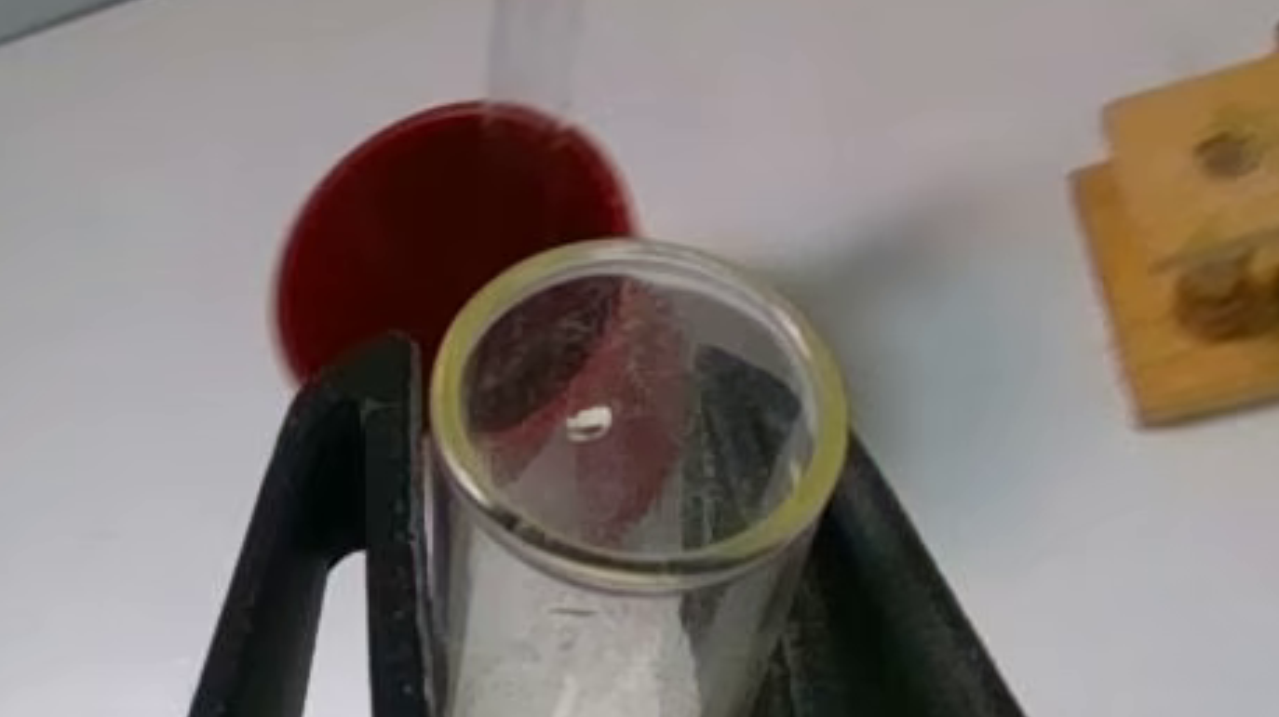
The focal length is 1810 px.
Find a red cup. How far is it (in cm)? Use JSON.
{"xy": [476, 188], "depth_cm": 41.8}
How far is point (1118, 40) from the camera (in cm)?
44.9
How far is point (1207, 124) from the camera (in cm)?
33.9
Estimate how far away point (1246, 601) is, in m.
0.39
